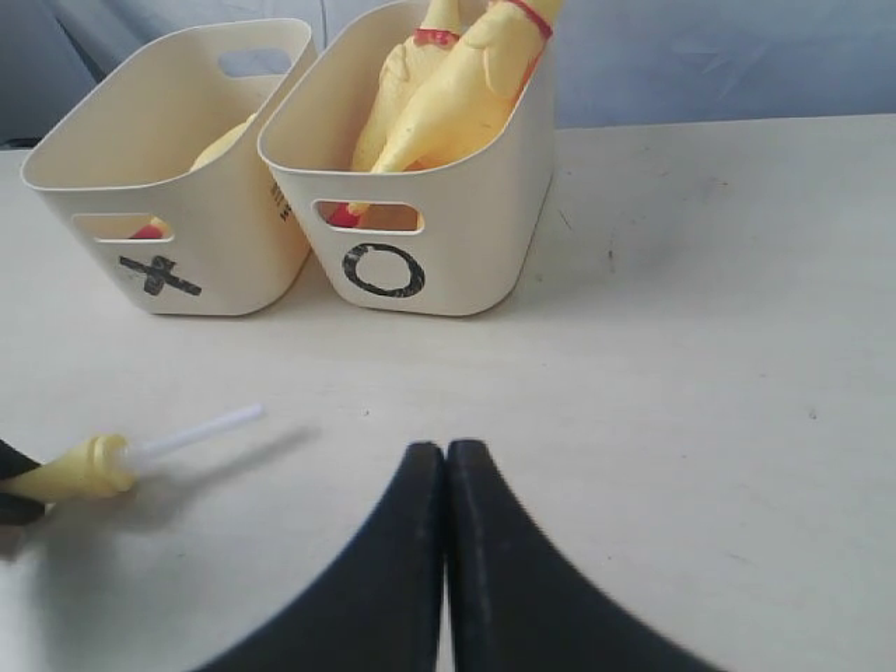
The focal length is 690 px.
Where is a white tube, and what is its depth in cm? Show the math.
Pixel: (142, 455)
Edge pixels: (124, 463), (260, 403)
Size in pixels = sqrt((260 - 124)^2 + (463 - 403)^2) = 149 px
Actual size: about 9.9 cm
Distance from the camera = focal length * actual size / size in pixels = 690 * 9.9 / 149 = 45.8 cm
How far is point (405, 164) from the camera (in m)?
0.469
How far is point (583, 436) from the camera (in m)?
0.434
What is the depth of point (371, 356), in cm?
51.7
